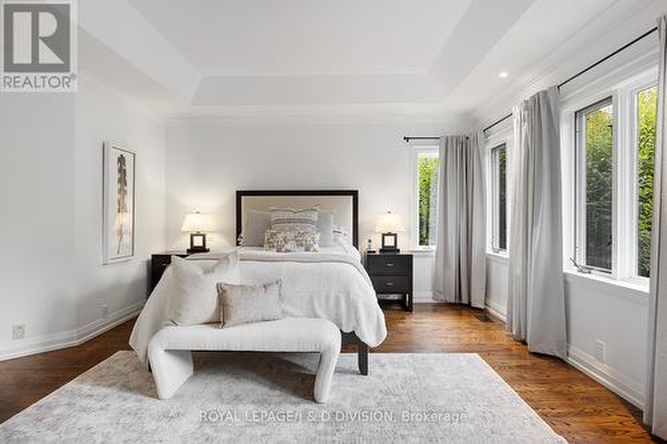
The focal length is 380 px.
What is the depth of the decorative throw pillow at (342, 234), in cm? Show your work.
Edges: (331, 231), (352, 239)
True span ≈ 28.9 cm
Span in pixels = √((352 − 331)² + (239 − 231)²) = 22 px
Depth = focal length × true span ÷ span in pixels = 380 × 28.9 ÷ 22 = 499.2 cm
